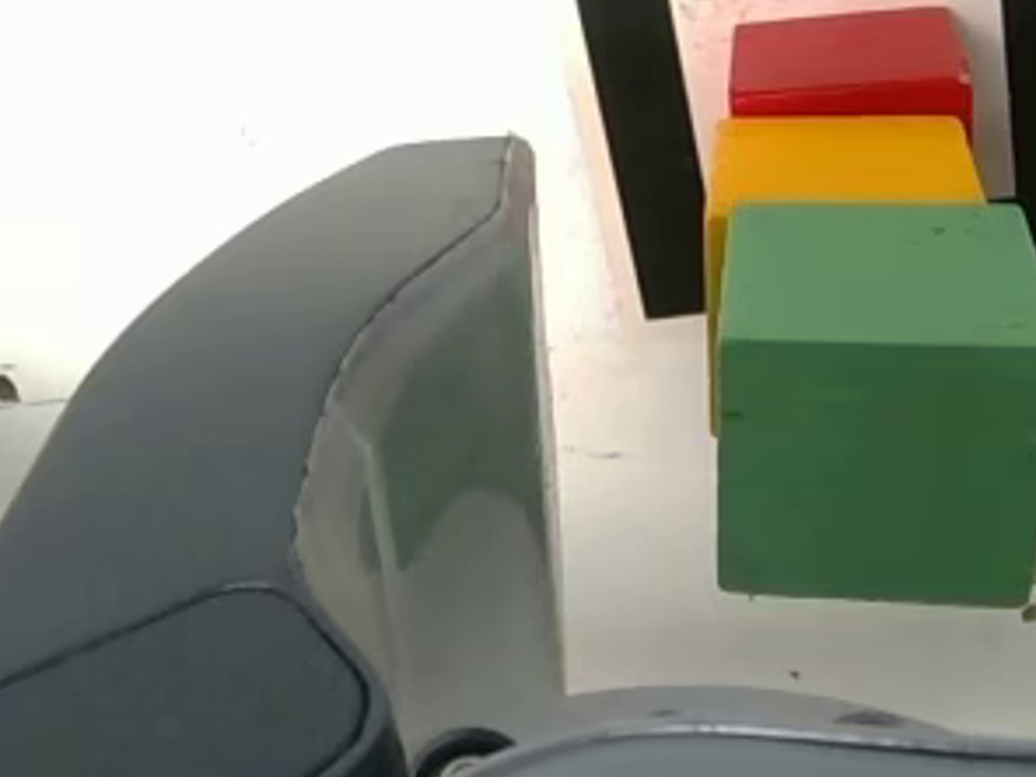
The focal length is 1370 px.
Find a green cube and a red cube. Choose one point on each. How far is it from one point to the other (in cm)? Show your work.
Green cube: at (887, 330), depth ≈ 16.5 cm
Red cube: at (824, 64), depth ≈ 24.1 cm
Difference in the image plane ≈ 4.5 cm
Depth difference = 24.1 - 16.5 = 7.6 cm
Total distance = √(difference in the image plane² + depth difference²) = √(4.5² + 7.6²) = 8.8 cm
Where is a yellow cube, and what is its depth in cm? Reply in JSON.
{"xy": [761, 155], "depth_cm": 21.8}
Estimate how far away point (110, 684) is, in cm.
7.1
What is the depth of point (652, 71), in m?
0.276
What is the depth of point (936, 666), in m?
0.337
